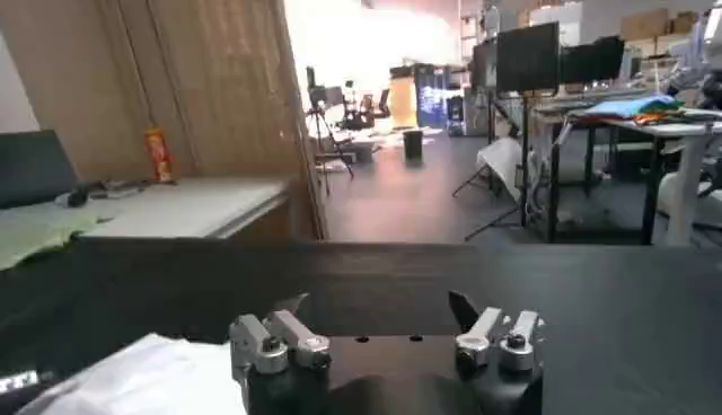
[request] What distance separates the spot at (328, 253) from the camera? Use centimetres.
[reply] 65 cm
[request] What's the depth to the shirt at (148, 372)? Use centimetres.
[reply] 40 cm
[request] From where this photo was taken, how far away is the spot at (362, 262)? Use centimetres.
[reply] 60 cm
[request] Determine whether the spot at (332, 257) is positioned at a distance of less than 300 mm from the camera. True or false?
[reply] false
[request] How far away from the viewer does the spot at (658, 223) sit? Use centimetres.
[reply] 241 cm
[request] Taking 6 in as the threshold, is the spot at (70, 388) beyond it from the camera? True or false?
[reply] true
